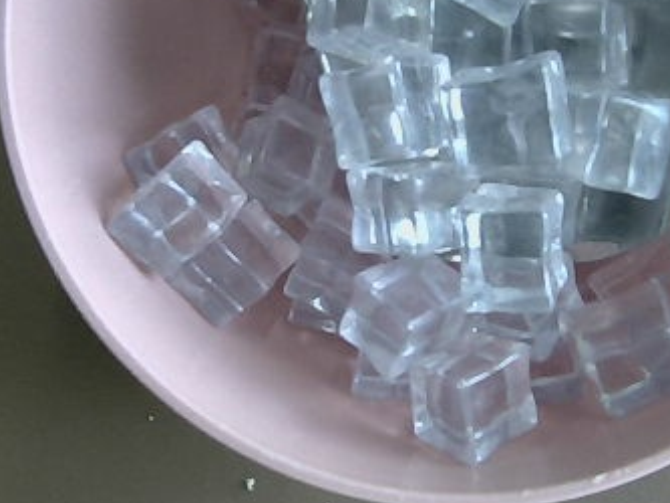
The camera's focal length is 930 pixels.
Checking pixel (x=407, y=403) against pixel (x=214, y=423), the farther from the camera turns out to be pixel (x=407, y=403).
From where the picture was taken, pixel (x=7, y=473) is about thirty centimetres away.
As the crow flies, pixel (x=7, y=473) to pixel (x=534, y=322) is eighteen centimetres.
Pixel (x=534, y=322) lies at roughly twenty-two centimetres from the camera.
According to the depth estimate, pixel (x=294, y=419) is twenty-two centimetres from the camera.
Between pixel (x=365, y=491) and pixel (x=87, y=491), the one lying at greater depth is pixel (x=87, y=491).
